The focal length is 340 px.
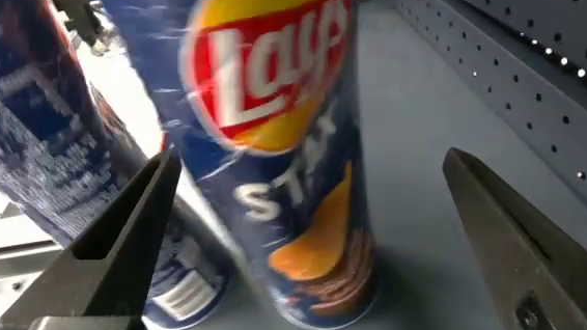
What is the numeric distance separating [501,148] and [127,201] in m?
0.265

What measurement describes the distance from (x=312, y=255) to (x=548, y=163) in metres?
0.203

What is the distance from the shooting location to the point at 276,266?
139 mm

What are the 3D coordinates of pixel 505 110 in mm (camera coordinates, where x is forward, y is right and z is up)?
(273, 168, 43)

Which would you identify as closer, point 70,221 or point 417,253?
point 70,221

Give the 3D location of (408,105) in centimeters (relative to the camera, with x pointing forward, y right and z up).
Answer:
(32.1, 10.7, 5.6)

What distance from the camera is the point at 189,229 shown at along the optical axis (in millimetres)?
176

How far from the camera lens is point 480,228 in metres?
0.101

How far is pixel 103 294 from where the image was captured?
7.1 centimetres

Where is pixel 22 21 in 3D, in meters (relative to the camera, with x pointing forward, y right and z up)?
(0.092, -0.075, 0.040)

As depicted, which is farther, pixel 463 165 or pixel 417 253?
pixel 417 253

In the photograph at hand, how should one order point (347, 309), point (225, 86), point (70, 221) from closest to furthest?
point (225, 86) → point (70, 221) → point (347, 309)

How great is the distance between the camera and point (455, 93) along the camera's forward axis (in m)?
0.315

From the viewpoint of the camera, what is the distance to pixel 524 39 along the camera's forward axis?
0.858ft

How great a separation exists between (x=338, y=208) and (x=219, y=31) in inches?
3.07

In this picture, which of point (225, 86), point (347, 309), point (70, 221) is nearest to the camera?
point (225, 86)

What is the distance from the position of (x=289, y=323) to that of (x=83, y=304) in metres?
0.159

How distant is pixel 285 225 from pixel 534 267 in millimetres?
72

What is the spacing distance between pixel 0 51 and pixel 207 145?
2.37 inches

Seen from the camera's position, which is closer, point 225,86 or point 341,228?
point 225,86

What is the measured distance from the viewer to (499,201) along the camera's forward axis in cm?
9.5

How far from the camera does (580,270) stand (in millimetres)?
74

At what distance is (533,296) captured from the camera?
0.078 metres
